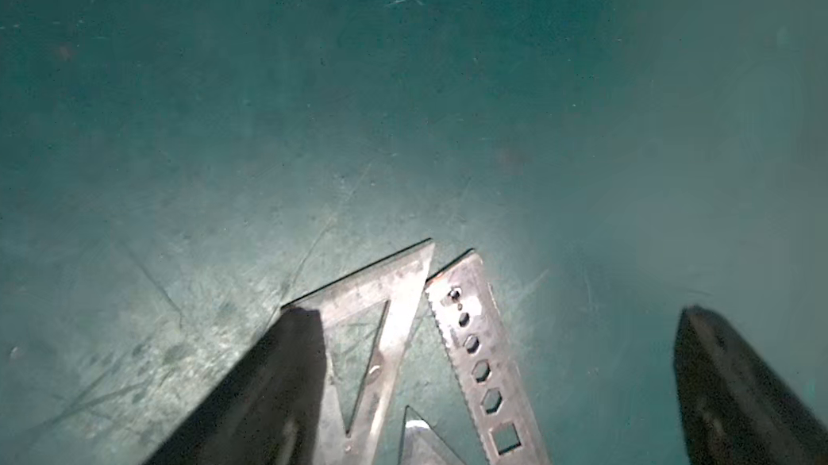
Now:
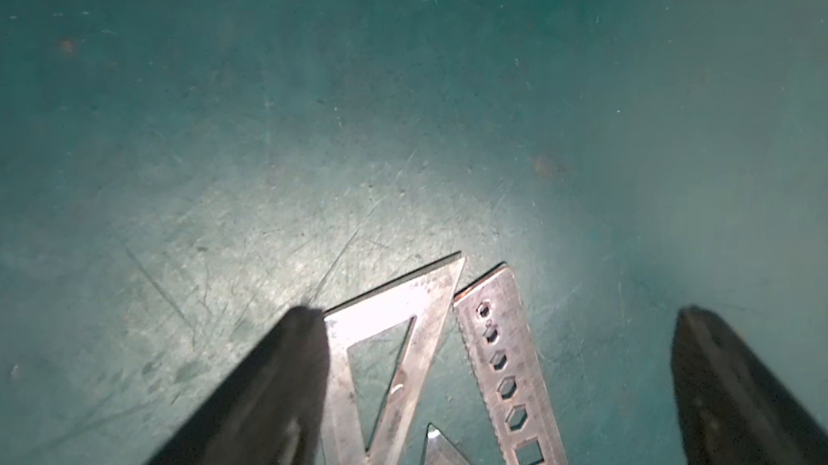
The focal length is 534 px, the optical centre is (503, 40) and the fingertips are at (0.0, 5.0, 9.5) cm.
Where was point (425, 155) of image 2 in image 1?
[393, 147]
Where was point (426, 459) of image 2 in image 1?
[405, 441]
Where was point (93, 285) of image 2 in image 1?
[86, 270]
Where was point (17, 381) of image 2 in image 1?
[15, 362]
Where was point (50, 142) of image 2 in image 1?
[48, 138]
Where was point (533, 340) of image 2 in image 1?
[504, 324]
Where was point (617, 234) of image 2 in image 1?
[580, 224]
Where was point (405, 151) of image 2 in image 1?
[374, 144]
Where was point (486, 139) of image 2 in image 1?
[450, 132]
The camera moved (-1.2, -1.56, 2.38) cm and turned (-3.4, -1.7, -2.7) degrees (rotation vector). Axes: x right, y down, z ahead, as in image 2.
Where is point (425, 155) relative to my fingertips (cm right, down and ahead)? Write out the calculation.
Match in image 1: (393, 147)
Lens distortion: small
With the camera's turn undone = (393, 147) rotated by (3.4, 1.7, 2.7) degrees = (406, 109)
Parallax in y = 109 - 155 = -46 px
Pixels from centre = 109 - 40 = 69 px
Depth = (focal length · move down - pixels from centre · move ahead) / parallax = (534 · (-1.56) - 69 · 2.38) / (-46) = (-833.04 - 164.22) / (-46) = -997.26 / (-46) = 21.7 cm
Right of the camera ≈ -3.2 cm
Down from the camera ≈ 4.4 cm
Offset = (right, down, depth) - fingertips = (-3.2, 4.4, 21.7) - (0.0, 5.0, 9.5) = (-3.2, -0.6, 12.2) cm
Between the fingers? no
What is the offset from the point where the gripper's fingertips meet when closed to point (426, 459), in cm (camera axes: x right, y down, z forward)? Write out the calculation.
Match in image 1: (405, 441)
Lens distortion: small
With the camera's turn undone = (405, 441) rotated by (3.4, 1.7, 2.7) degrees = (408, 387)
Parallax in y = 387 - 459 = -72 px
Pixels from centre = 387 - 40 = 347 px
Depth = (focal length · move down - pixels from centre · move ahead) / parallax = (534 · (-1.56) - 347 · 2.38) / (-72) = (-833.04 - 825.86) / (-72) = -1658.9 / (-72) = 23.0 cm
Right of the camera ≈ -3.3 cm
Down from the camera ≈ 16.9 cm
Offset = (right, down, depth) - fingertips = (-3.3, 16.9, 23.0) - (0.0, 5.0, 9.5) = (-3.3, 11.9, 13.5) cm
Between the fingers? no
